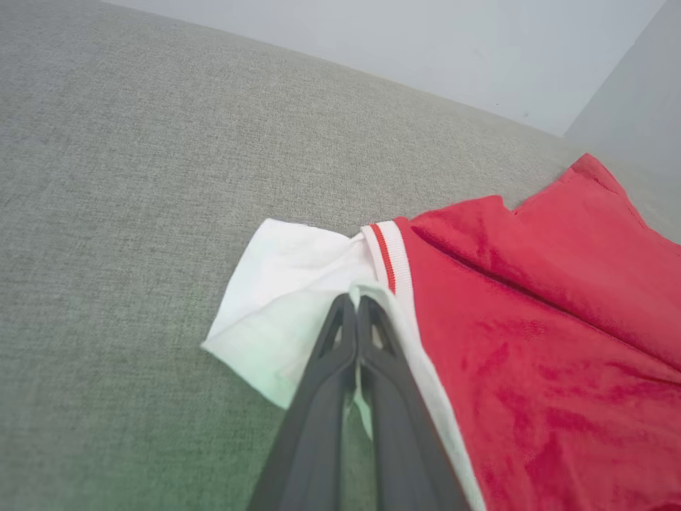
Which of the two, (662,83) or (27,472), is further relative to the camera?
(662,83)

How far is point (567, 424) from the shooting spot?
0.475 feet

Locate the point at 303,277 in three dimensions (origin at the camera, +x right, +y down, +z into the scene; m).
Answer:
(-0.016, 0.009, 0.148)

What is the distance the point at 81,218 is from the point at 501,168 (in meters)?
0.27

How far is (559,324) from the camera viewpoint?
17.2 cm

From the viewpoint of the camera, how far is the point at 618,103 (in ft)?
2.01

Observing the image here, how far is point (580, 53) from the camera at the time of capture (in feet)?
1.81

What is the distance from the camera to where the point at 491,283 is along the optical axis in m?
0.18

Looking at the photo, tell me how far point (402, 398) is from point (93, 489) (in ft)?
0.34

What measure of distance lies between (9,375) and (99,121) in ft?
0.45

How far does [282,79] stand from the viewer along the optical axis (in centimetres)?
27.9

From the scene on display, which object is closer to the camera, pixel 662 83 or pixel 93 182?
pixel 93 182

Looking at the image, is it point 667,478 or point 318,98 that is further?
point 318,98

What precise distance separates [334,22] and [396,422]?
1.933 ft

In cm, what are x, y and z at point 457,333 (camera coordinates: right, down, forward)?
(5.3, 3.6, 15.8)

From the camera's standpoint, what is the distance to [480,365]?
153 mm

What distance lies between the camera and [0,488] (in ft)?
0.33
